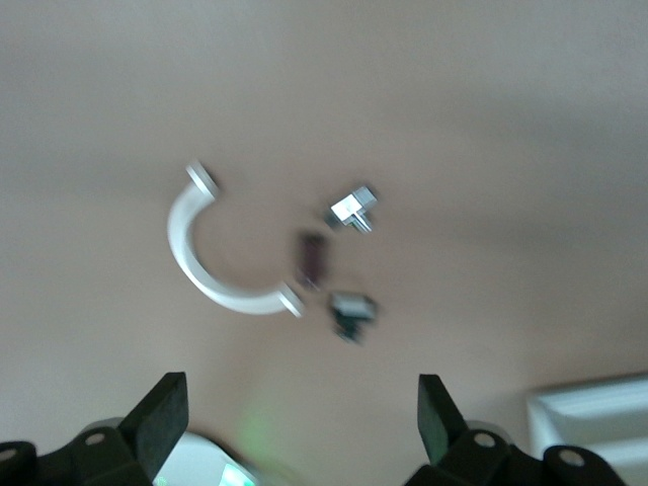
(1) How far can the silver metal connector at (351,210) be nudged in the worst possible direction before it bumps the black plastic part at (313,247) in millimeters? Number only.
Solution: 15
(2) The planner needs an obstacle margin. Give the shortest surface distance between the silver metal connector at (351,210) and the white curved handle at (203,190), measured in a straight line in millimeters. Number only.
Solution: 89
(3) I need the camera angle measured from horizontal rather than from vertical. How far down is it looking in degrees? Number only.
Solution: 64
